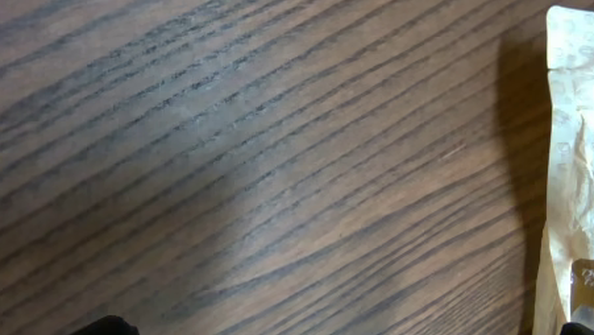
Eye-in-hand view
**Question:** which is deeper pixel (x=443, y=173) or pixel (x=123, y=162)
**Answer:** pixel (x=443, y=173)

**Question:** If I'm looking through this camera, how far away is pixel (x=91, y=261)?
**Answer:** 14.1 centimetres

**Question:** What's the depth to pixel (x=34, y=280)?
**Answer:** 13.7 centimetres

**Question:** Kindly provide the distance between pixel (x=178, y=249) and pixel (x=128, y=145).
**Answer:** 3.8 centimetres

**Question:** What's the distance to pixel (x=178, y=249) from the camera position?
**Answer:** 14.8 centimetres

